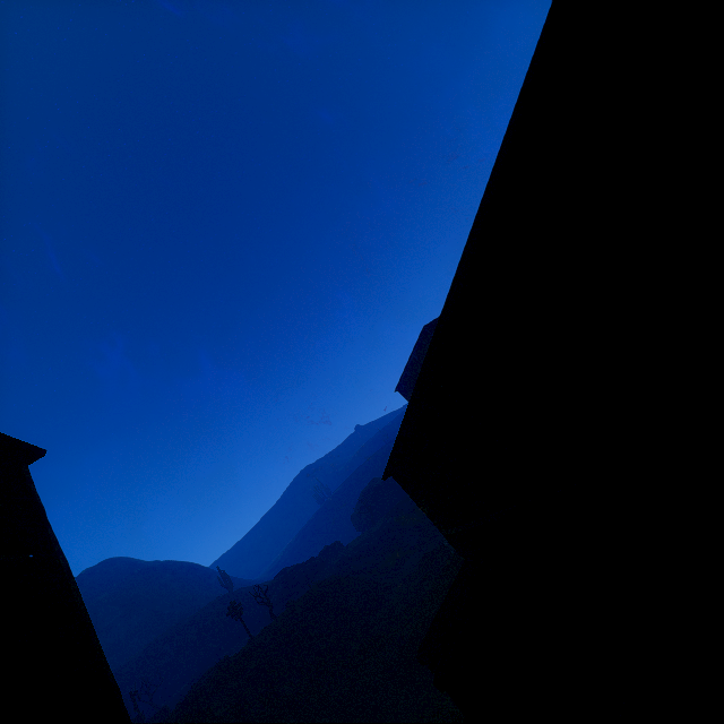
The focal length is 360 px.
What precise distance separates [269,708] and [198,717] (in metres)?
3.88

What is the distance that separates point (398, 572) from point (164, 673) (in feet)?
97.4

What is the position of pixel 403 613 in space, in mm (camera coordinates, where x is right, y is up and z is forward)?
(2525, -15395, 22141)

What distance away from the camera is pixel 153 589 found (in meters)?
60.3

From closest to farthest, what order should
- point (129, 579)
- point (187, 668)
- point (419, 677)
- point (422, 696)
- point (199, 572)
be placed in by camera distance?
1. point (422, 696)
2. point (419, 677)
3. point (187, 668)
4. point (129, 579)
5. point (199, 572)

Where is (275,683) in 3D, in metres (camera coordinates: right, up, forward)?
(-4.83, -17.95, 20.19)

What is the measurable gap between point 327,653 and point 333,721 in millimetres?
4594

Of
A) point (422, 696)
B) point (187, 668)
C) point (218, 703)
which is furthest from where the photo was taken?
point (187, 668)

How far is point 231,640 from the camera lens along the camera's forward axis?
43.0 metres

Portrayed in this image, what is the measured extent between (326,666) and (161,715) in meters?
18.4

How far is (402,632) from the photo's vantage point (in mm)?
20438

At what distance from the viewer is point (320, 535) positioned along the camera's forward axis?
3071 inches

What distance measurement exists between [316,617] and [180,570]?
5676 cm

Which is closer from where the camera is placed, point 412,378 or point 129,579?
point 412,378

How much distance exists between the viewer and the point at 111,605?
182 ft

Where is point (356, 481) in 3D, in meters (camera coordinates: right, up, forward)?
(-1.11, -26.11, 79.19)

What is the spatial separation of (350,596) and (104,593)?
192 ft

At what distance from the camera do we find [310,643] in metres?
23.5

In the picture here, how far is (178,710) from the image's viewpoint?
22.0 metres

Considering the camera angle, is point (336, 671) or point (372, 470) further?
point (372, 470)

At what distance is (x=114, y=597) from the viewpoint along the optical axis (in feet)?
189

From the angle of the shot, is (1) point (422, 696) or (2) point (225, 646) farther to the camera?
(2) point (225, 646)

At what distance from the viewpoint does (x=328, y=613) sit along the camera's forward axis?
87.5 feet
